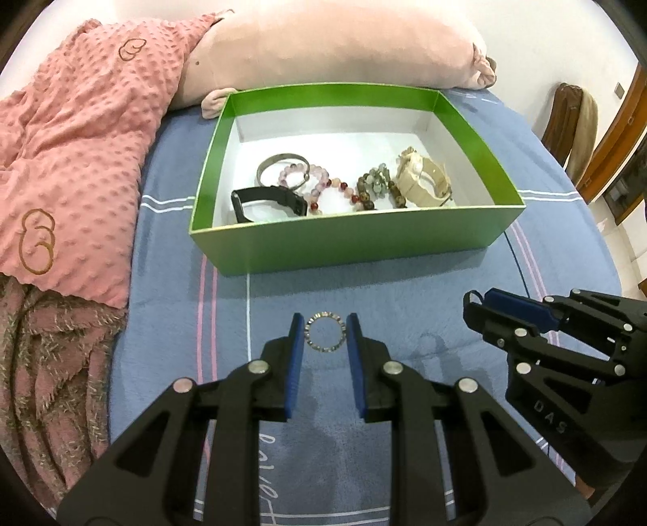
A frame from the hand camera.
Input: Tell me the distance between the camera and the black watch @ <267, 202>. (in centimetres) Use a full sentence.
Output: The picture puts the black watch @ <267, 202> at a depth of 24.8 centimetres.
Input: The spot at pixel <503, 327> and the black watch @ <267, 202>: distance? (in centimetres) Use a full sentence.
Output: distance from the spot at pixel <503, 327> to the black watch @ <267, 202> is roughly 23.2 centimetres
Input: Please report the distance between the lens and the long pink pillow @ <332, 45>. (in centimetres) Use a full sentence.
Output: The long pink pillow @ <332, 45> lies at roughly 28.1 centimetres from the camera.
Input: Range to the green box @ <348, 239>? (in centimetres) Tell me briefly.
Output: The depth at the green box @ <348, 239> is 18.1 centimetres.
